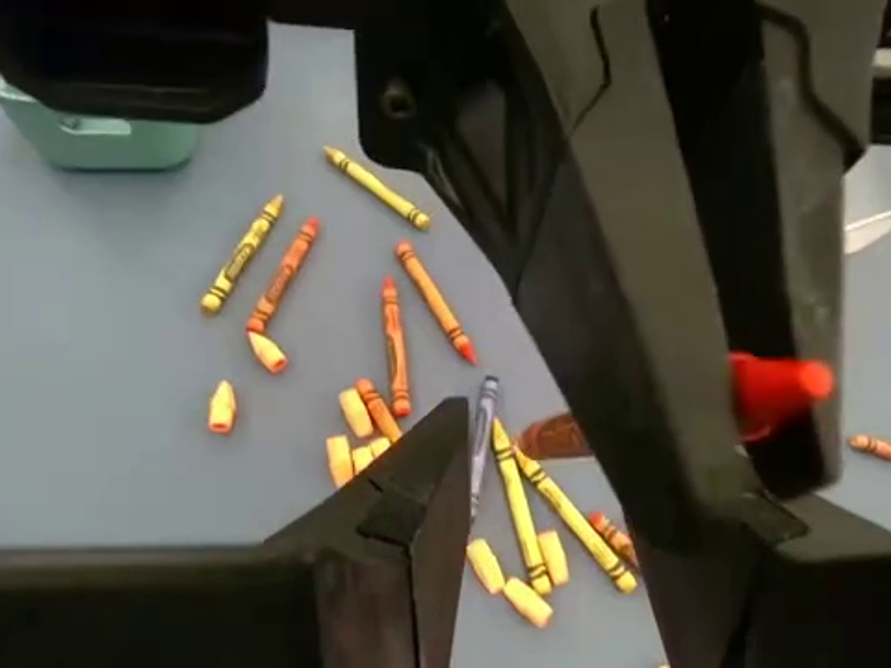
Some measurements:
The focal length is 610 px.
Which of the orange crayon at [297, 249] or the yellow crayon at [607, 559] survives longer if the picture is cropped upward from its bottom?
the orange crayon

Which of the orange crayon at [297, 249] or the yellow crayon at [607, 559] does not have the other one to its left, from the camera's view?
the orange crayon

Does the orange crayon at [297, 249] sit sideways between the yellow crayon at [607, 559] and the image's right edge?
no

